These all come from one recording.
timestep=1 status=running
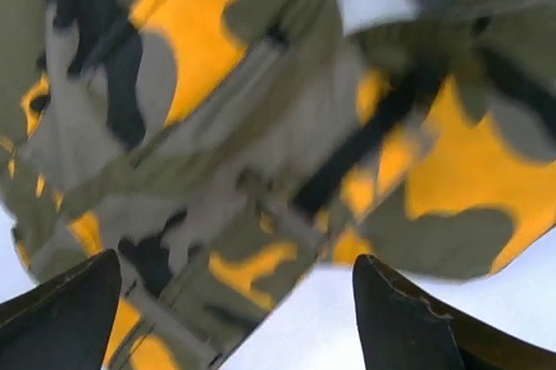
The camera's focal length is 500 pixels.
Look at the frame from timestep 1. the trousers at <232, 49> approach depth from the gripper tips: 14.2 cm
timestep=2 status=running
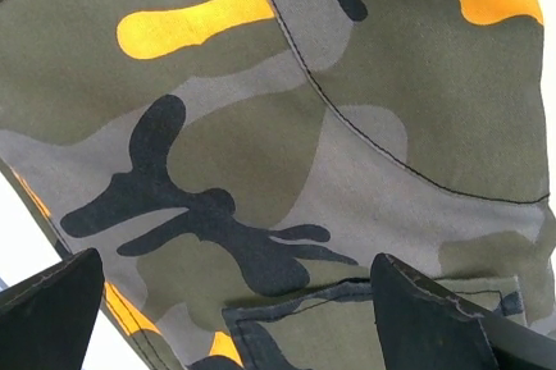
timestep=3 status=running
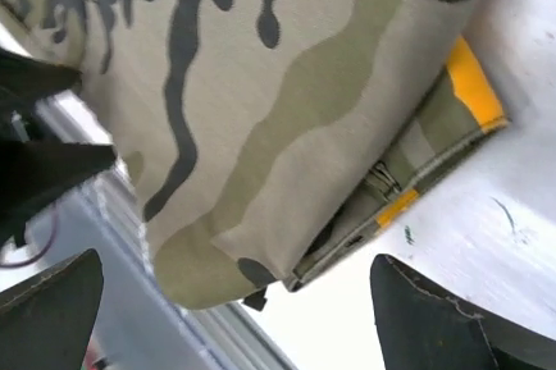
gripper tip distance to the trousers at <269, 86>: 7.7 cm
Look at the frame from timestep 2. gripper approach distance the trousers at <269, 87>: 8.1 cm
